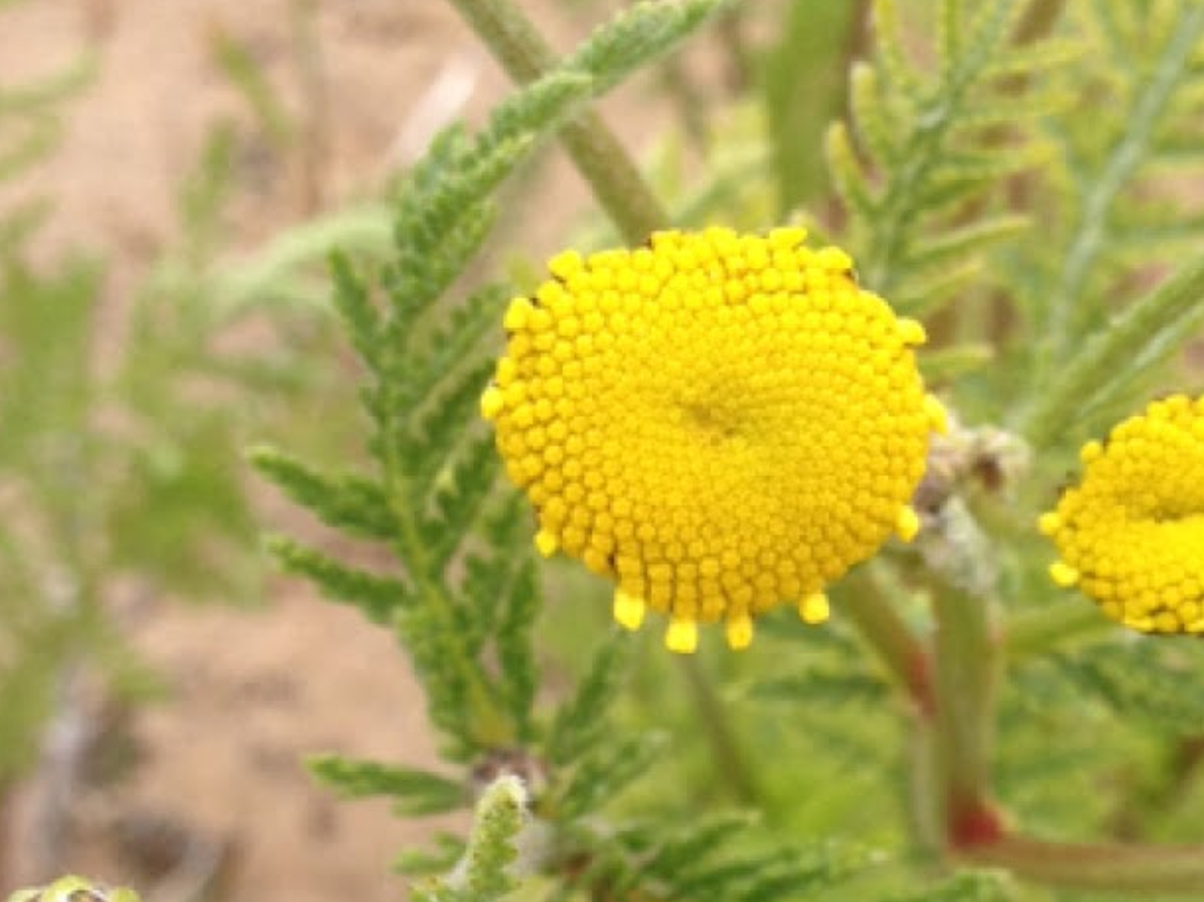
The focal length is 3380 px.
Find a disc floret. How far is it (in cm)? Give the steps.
Pixel: (711, 421)
Endpoints: (494, 379), (920, 464)
Size in pixels = √((920 - 494)² + (464 - 379)²) = 434 px
True size ≈ 1.5 cm
Distance from the camera = focal length × true size / size in pixels = 3380 × 1.5 / 434 = 11.7 cm
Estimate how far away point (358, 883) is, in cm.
26.8
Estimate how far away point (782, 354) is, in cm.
11.3
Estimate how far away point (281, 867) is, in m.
0.271
